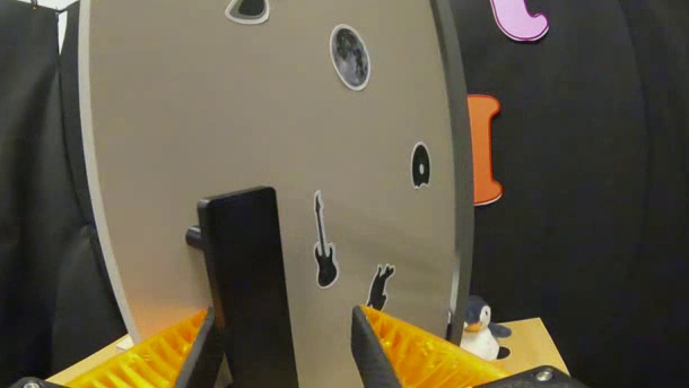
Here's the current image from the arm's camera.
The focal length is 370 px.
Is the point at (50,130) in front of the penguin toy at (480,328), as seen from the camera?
No.
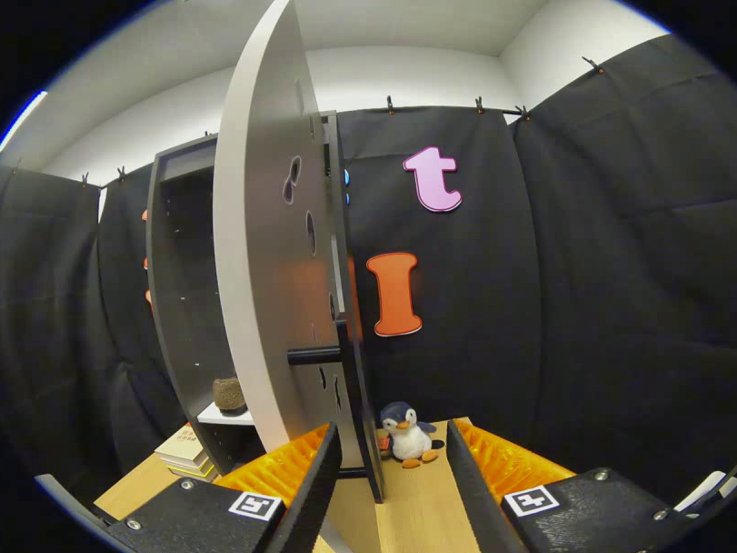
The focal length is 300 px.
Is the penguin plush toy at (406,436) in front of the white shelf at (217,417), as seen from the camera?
No.
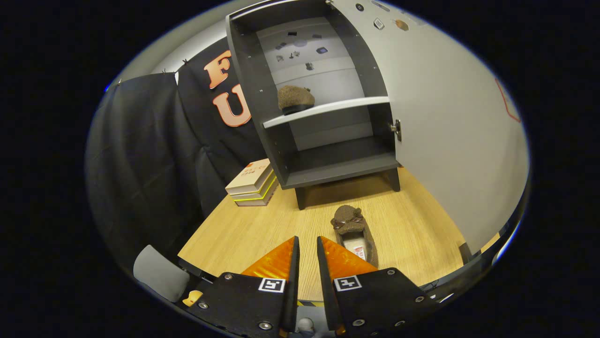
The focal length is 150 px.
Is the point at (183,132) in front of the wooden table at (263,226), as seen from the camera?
No.
